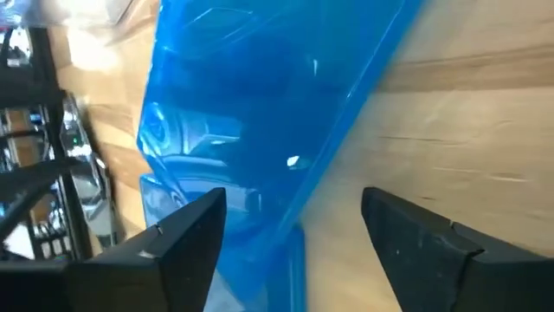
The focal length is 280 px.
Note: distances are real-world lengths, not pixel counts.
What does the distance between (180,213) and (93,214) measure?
1.249 ft

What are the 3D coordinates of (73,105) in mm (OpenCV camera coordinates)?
(-265, -67, 362)

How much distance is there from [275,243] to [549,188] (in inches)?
4.11

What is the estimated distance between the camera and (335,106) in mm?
110

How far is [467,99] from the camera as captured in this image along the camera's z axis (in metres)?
0.08

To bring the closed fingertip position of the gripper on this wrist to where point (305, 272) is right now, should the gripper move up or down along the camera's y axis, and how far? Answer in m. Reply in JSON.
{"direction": "down", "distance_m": 0.039}

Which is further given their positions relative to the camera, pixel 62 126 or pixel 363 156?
pixel 62 126

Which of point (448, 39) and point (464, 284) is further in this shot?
point (448, 39)

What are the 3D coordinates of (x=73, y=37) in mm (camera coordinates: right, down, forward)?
(-230, -135, 314)

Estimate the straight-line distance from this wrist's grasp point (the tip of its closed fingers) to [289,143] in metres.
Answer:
0.03

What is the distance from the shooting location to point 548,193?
73 millimetres

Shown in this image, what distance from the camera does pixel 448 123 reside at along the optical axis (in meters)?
0.09

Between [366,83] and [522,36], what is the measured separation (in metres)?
0.04

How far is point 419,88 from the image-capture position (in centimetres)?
8.9

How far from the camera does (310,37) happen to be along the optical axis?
0.11 meters

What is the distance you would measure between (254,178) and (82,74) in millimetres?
290

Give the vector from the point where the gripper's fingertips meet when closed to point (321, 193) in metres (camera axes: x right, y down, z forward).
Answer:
(0.009, -0.003, 0.014)

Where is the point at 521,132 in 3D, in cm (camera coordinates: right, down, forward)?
(6.6, -0.7, 7.4)

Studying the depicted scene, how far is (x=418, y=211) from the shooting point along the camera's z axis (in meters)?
0.08

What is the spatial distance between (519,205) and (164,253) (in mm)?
93

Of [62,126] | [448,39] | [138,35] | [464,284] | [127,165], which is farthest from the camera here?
[62,126]

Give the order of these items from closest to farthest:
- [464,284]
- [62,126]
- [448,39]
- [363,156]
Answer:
[464,284], [448,39], [363,156], [62,126]

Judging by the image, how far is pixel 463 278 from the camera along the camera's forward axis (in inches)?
2.36

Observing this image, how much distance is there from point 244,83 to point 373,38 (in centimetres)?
6.4

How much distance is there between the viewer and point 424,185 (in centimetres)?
9.3

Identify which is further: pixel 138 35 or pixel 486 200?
pixel 138 35

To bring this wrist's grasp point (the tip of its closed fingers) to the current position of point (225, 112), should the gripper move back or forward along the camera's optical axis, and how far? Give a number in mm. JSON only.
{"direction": "forward", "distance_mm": 37}
